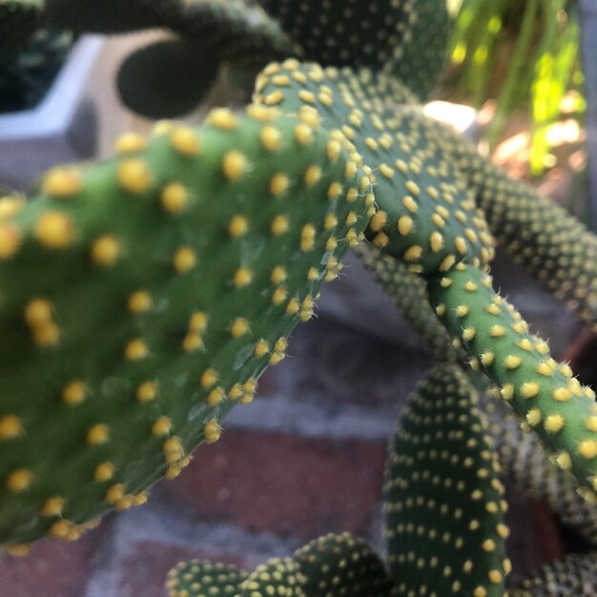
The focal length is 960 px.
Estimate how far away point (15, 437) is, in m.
0.18
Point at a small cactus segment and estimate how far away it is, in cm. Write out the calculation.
Location: (394, 159)
Endpoints: (295, 60), (480, 264)
Span in the image = √((480 - 295)² + (264 - 60)²) = 275 px
Real span ≈ 7.5 cm
Distance from the camera = focal length · real span / span in the image = 960 · 7.5 / 275 = 26.2 cm
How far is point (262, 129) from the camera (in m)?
0.19
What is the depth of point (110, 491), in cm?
20.2
